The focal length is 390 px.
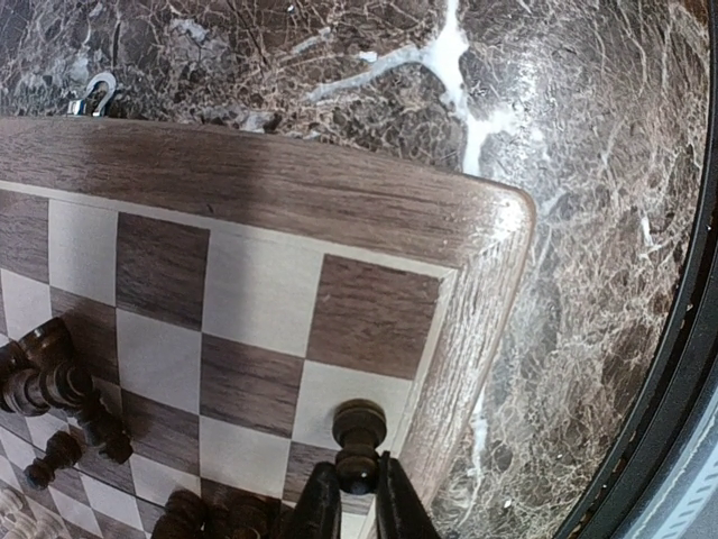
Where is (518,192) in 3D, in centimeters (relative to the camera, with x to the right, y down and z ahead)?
(4.2, -2.0, 8.9)

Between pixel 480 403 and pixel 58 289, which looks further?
pixel 480 403

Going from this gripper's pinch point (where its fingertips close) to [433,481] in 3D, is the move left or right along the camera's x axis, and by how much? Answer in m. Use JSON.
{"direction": "right", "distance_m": 0.025}

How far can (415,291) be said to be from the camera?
96 millimetres

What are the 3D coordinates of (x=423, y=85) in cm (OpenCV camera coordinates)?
(2.2, -5.6, 10.6)

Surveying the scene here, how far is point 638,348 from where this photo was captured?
123mm

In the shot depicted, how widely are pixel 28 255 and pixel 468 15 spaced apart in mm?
166

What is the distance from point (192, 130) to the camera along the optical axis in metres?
0.089

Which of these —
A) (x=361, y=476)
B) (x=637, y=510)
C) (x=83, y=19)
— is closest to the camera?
(x=361, y=476)

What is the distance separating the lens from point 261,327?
0.101 meters

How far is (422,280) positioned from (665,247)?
0.104 meters

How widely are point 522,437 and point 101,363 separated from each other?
6.30 inches

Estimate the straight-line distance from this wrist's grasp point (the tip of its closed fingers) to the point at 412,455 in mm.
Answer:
24

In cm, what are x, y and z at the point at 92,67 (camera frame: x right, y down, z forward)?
(-9.6, -7.6, 10.7)

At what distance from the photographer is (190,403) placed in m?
0.110

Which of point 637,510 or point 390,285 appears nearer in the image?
point 390,285

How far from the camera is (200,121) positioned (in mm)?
112

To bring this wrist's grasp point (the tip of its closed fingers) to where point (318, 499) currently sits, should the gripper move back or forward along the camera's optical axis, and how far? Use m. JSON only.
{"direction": "back", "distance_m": 0.022}

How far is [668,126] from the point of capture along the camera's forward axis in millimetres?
100

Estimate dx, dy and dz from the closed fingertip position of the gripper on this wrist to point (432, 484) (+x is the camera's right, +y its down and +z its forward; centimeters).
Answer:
(2.5, 1.7, 2.0)

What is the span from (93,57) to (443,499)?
230 millimetres

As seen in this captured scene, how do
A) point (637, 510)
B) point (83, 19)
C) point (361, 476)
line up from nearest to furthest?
point (361, 476)
point (83, 19)
point (637, 510)

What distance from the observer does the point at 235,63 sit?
10.7 centimetres

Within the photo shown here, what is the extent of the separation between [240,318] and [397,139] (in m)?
0.069

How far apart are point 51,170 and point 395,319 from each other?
11.5 centimetres

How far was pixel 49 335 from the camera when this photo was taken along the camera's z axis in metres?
0.095
